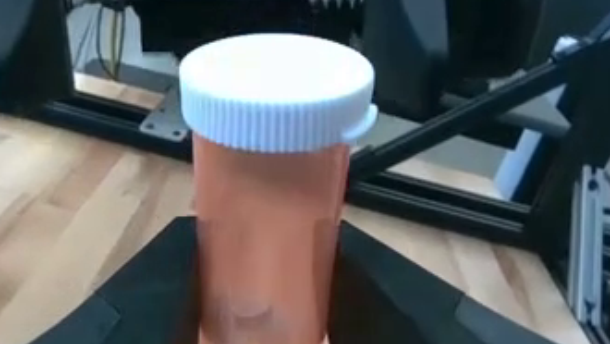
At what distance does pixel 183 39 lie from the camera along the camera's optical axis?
18.0 centimetres

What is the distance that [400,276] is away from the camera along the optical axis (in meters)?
0.084

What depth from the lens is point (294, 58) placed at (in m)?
0.080

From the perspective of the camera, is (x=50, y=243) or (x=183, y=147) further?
(x=183, y=147)

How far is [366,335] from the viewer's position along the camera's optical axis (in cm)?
8.4

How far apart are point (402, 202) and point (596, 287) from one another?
18.6 cm

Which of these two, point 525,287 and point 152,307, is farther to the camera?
point 525,287

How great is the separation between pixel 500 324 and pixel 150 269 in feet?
0.144

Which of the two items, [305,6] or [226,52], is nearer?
[226,52]

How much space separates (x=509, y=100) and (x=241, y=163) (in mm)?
573

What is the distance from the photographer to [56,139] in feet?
1.957

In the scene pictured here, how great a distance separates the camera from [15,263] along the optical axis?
41.6 centimetres

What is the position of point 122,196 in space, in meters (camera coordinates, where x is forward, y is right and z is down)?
(0.537, -0.169, 0.023)

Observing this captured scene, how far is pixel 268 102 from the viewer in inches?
2.67

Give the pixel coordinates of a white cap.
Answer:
(276, 95)

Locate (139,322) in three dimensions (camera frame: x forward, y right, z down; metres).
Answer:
(0.067, -0.019, 0.017)

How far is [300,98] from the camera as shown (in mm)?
69

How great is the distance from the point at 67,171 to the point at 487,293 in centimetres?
40.2
